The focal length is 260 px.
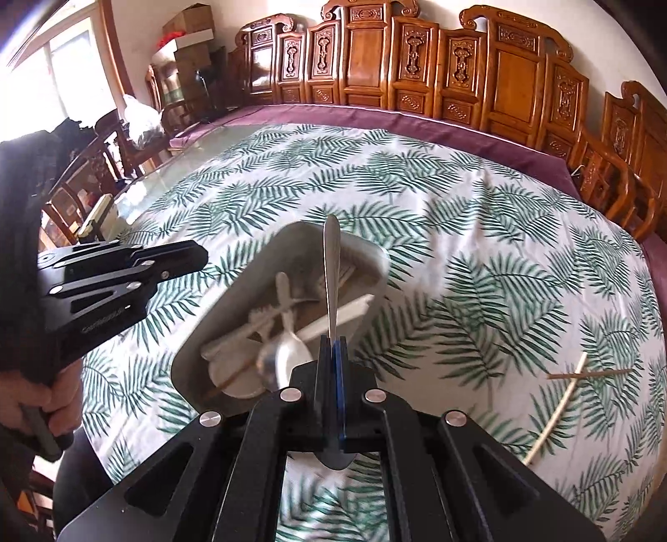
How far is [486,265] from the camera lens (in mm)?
274

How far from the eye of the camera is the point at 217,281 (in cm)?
30.2

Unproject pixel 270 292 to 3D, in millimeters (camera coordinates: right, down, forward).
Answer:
(-67, 12, 274)

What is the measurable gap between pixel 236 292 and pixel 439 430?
21.2cm

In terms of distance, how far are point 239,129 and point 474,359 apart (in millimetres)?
856

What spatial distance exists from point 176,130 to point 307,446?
181.5 cm

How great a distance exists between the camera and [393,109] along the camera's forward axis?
99.0 centimetres

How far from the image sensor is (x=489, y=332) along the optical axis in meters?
0.23

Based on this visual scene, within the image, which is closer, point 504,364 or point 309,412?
point 309,412

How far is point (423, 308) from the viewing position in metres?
0.25

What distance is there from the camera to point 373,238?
31.3 centimetres

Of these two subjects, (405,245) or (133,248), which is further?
(405,245)

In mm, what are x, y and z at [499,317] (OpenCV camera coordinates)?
(180, 39, 232)

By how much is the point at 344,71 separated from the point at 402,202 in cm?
111.9

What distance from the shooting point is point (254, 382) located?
20.3 centimetres

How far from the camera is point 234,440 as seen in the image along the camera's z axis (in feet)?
0.21

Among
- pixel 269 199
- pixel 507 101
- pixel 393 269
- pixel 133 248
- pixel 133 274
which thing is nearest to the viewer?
pixel 133 274

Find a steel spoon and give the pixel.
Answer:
[332, 274]

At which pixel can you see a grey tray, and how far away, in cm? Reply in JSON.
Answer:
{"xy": [209, 337], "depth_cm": 21.4}
